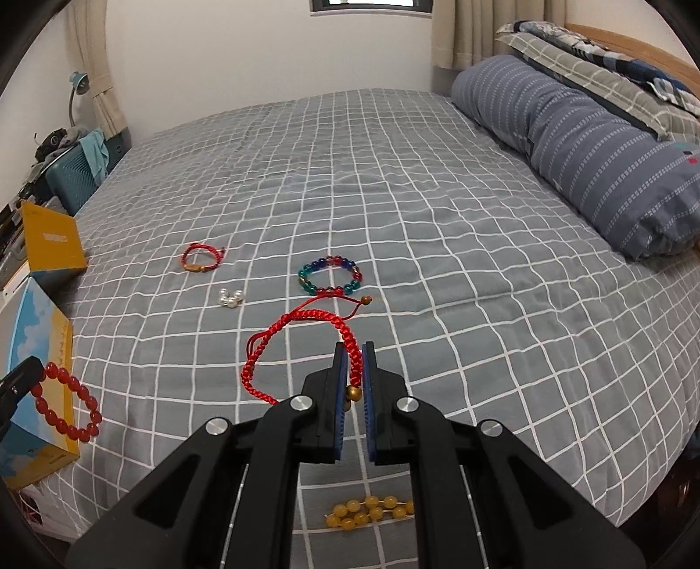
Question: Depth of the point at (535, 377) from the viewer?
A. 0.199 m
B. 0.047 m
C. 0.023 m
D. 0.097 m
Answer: A. 0.199 m

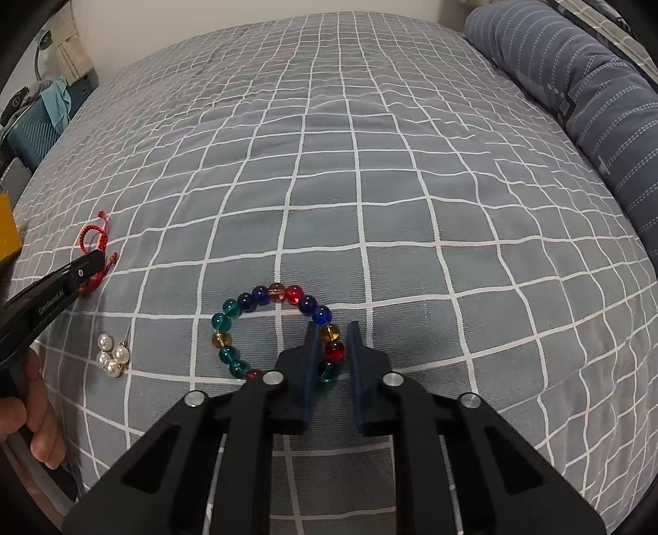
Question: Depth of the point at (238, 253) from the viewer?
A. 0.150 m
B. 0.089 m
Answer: A. 0.150 m

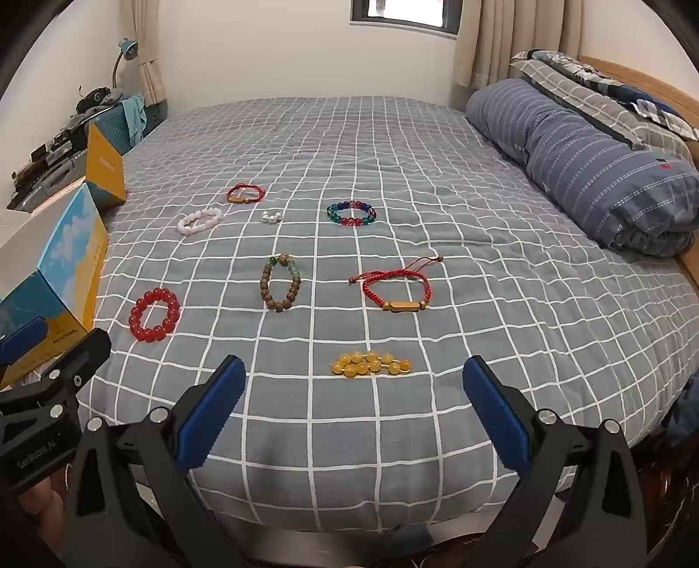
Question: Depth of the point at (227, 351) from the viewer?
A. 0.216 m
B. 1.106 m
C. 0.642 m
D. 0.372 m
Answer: A. 0.216 m

